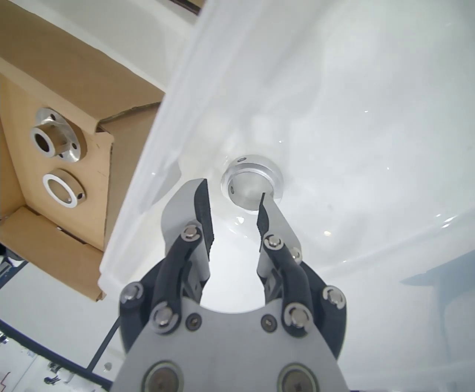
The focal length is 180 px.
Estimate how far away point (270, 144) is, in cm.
13.1
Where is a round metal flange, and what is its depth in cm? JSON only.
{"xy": [251, 176], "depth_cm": 14.1}
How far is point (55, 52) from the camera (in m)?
0.09
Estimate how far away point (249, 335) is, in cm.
5.5
